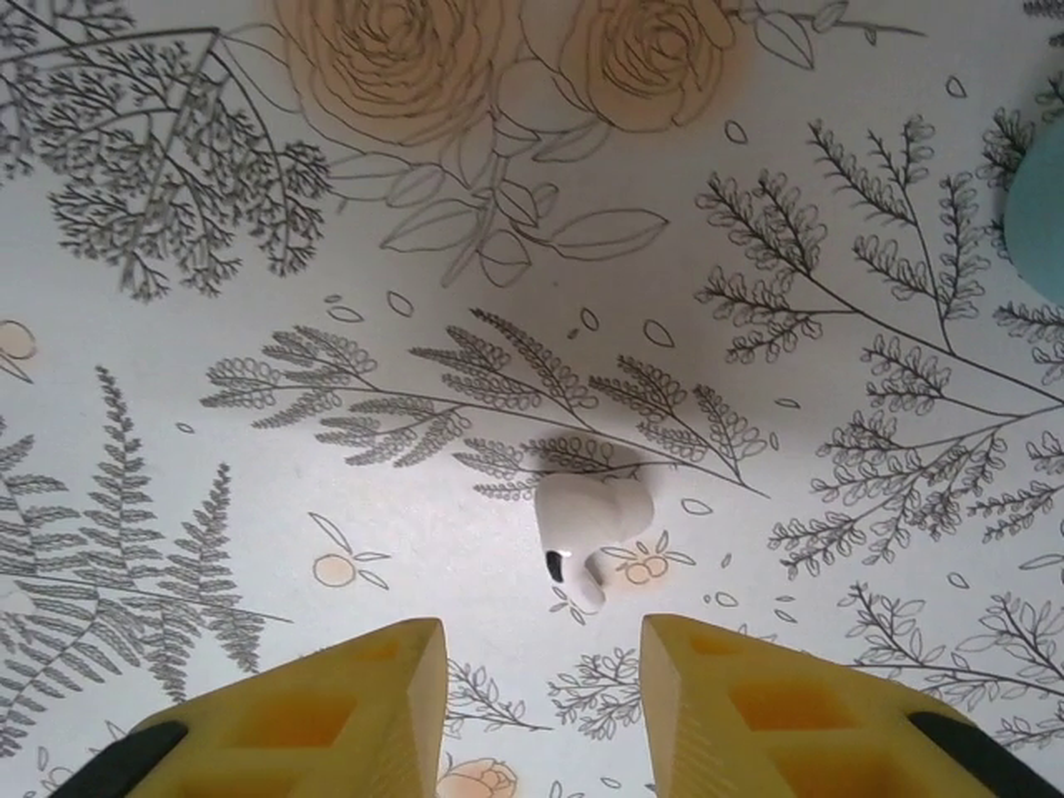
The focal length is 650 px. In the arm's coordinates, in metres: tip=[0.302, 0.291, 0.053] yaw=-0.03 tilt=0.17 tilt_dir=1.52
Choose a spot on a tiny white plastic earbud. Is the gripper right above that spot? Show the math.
Tiny white plastic earbud: pixel (586, 514)
Going straight down, the gripper lands at: (541, 527)
Offset right in the image ≈ 0.009 m
Offset up in the image ≈ 0.002 m
Image right, in the arm's axes = (cos(yaw), sin(yaw)) = (cos(-0.03), sin(-0.03)) = (1.000, -0.030)
Image up, in the arm's axes = (-sin(yaw), cos(yaw)) = (0.030, 1.000)
Move = offset right × image right + offset up × image up = 0.009 × (1.000, -0.030) + 0.002 × (0.030, 1.000) = (0.009, 0.002) m
Target = tip + move = (0.302, 0.291) + (0.009, 0.002) = (0.311, 0.293) m
Length of the move = √(0.009² + 0.002²) = 0.009 m
Lined up (within 0.02 m)? 0.009 < 0.02, so yes
